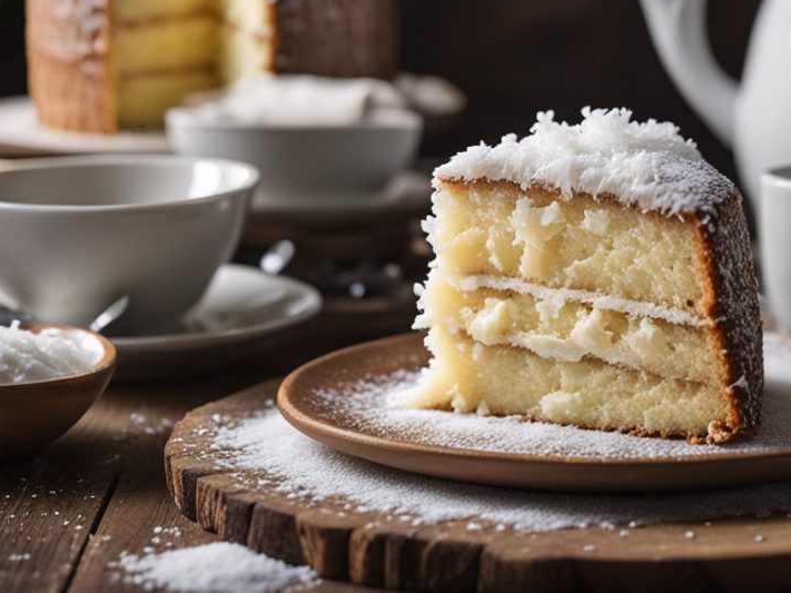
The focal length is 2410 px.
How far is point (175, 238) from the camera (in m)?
0.814
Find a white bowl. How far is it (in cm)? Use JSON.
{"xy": [305, 152], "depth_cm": 96.6}
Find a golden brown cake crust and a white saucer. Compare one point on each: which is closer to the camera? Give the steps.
Golden brown cake crust: at (303, 26), depth ≈ 110.4 cm
White saucer: at (353, 205), depth ≈ 96.2 cm
Depths: 96.2 < 110.4
Answer: white saucer
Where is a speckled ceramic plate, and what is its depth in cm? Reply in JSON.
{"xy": [551, 456], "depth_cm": 67.1}
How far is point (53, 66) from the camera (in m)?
1.102
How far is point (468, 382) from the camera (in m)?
0.742
